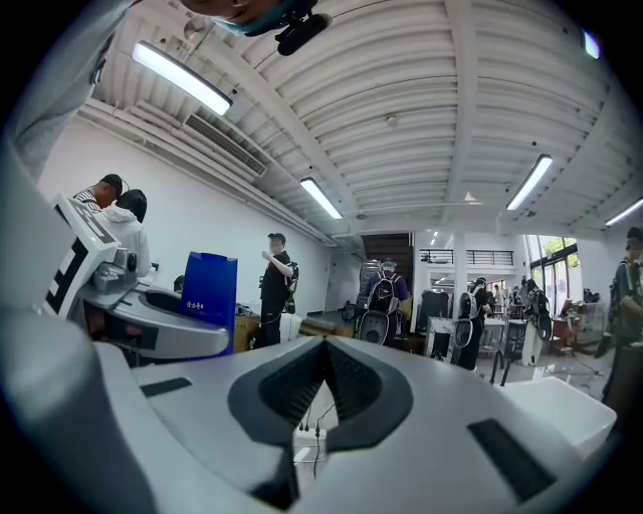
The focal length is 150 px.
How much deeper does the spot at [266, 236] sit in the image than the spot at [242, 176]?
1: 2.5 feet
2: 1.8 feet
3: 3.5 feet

3: 3.5 feet

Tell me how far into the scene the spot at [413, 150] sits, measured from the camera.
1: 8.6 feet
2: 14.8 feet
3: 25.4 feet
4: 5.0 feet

4: 5.0 feet

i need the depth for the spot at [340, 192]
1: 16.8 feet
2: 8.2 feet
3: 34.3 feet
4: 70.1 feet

2: 8.2 feet

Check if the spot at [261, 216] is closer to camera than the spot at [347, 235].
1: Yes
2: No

1: Yes

